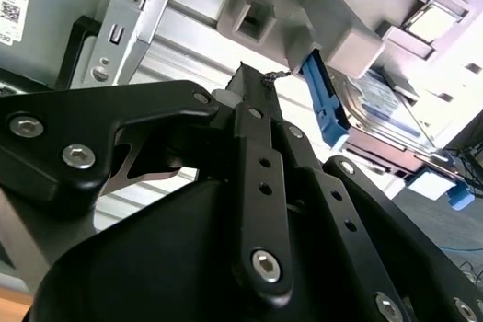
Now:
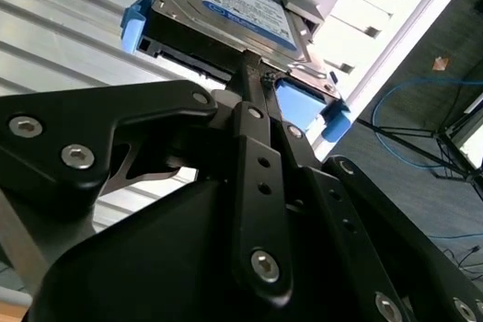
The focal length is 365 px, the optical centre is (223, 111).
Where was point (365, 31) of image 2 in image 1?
[441, 96]
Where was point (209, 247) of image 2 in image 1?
on the gripper
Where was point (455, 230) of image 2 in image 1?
[475, 243]
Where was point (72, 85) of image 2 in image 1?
hidden
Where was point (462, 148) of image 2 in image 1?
out of view
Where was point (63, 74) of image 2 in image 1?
hidden
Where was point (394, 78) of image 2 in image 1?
hidden
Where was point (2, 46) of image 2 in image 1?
hidden
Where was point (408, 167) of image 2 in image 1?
hidden
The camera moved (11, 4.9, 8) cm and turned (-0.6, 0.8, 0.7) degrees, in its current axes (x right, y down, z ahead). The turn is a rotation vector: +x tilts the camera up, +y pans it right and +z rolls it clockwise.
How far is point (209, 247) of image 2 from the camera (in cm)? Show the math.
Match in image 1: it moves with the camera, so can't triangulate
Depth ≈ 7.1 cm
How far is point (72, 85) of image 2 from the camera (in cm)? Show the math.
Match in image 1: hidden, so can't triangulate
Depth ≈ 35.5 cm
